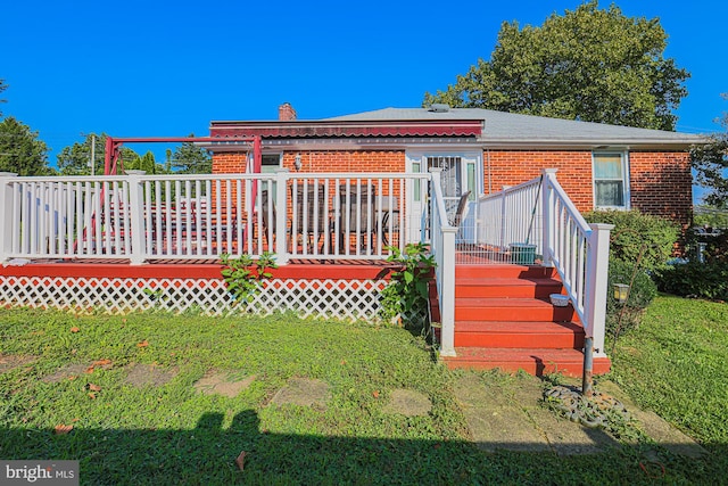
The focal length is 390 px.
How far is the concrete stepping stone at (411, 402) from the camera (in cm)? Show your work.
Opposite edges: (388, 398), (431, 407)
True size: about 29.4 cm
Size in pixels = sqrt((431 - 388)^2 + (407 - 398)^2) = 44 px
Depth = focal length * true size / size in pixels = 390 * 29.4 / 44 = 260.6 cm
